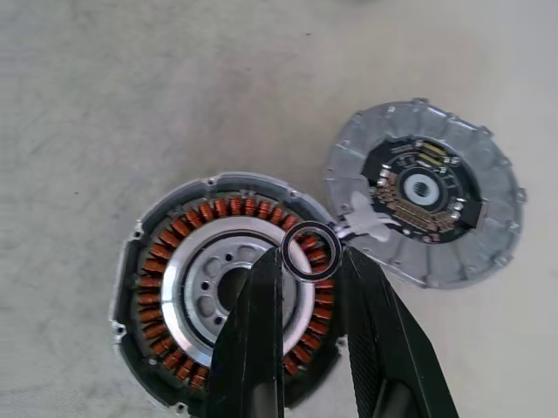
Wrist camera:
- open gripper how much for the lid? Tell me briefly.
- The width of the lid is 8.8 cm.
- Range to the lid? Tell me briefly.
- The camera is separated from the lid by 15.6 cm.
